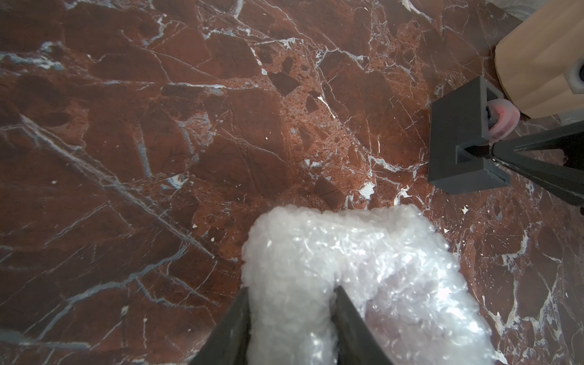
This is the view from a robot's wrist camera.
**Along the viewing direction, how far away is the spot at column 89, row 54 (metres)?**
0.143 m

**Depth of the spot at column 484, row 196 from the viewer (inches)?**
11.2 in

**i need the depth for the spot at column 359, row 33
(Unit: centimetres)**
25.4 cm

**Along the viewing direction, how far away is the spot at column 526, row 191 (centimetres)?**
33.2 cm

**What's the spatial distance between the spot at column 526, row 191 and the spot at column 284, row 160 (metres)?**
0.419 m

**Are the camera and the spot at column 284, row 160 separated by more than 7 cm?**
yes

